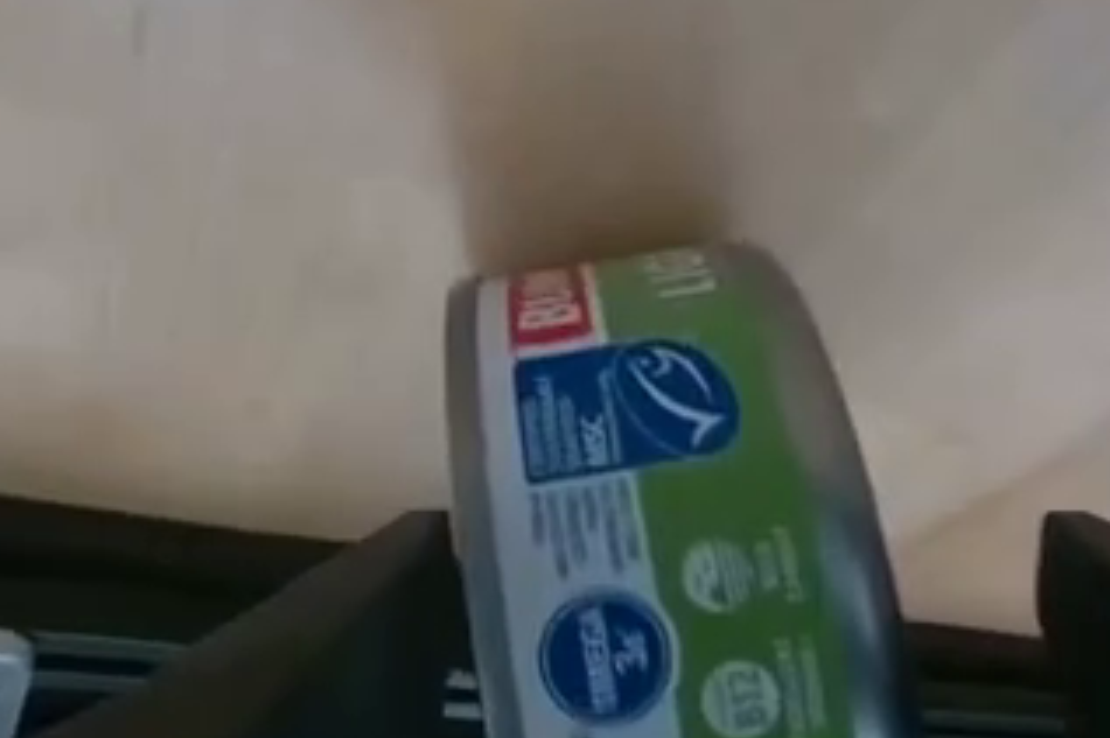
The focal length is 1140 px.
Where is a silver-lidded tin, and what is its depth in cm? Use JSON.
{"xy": [681, 585], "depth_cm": 9.3}
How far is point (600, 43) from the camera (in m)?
0.118
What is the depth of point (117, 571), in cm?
17.2
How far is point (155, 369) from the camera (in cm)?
15.0
